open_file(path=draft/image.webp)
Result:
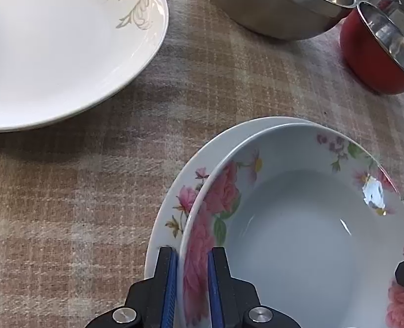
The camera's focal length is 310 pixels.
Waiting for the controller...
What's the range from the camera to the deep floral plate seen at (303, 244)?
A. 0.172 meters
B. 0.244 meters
A
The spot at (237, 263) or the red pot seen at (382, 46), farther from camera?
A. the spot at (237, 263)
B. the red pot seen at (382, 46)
B
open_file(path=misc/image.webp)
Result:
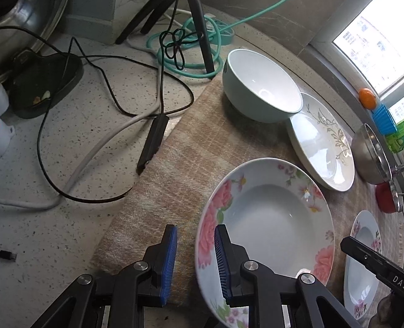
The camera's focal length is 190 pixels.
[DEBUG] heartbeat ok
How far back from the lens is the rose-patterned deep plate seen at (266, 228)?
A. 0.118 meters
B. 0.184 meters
B
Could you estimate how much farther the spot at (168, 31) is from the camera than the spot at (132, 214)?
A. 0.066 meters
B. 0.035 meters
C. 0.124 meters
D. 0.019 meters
A
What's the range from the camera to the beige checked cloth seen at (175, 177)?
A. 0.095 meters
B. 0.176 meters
B
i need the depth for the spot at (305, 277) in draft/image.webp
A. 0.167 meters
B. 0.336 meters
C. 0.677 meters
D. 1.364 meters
A
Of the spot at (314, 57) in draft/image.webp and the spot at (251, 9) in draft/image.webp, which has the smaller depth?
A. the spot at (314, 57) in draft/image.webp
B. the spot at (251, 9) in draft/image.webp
B
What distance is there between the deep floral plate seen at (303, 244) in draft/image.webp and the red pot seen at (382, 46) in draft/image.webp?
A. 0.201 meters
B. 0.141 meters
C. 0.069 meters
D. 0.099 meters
A
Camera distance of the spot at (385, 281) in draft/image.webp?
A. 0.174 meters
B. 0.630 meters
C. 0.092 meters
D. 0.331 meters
A
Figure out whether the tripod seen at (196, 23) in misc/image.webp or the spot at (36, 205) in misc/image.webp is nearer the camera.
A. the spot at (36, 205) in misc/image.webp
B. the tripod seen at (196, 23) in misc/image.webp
A
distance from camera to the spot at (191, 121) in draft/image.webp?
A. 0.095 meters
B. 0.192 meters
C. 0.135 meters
B
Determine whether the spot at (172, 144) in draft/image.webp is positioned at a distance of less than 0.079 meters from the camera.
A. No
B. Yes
A
